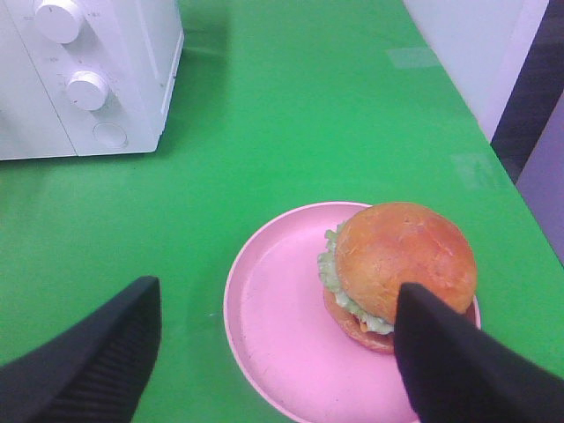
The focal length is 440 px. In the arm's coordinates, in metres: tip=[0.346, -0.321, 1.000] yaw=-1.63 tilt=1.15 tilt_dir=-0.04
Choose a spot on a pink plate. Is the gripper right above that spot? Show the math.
Pink plate: at (274, 327)
Spot straight below the gripper: below the picture
Error right in the picture: about -0.010 m
Error up in the picture: about 0.124 m
Picture right, in the arm's axes = (cos(yaw), sin(yaw)) = (cos(-1.63), sin(-1.63)) = (-0.059, -0.998)
Picture up, in the arm's axes = (-sin(yaw), cos(yaw)) = (0.998, -0.059)
Move = error right * picture right + error up * picture up = -0.010 * (-0.059, -0.998) + 0.124 * (0.998, -0.059) = (0.124, 0.003) m
New position = tip + move = (0.346, -0.321) + (0.124, 0.003) = (0.470, -0.318) m
Distance to move = sqrt(0.124^2 + 0.003^2) = 0.124 m
Lined up (within 0.02 m)? 0.124 >= 0.02, so no
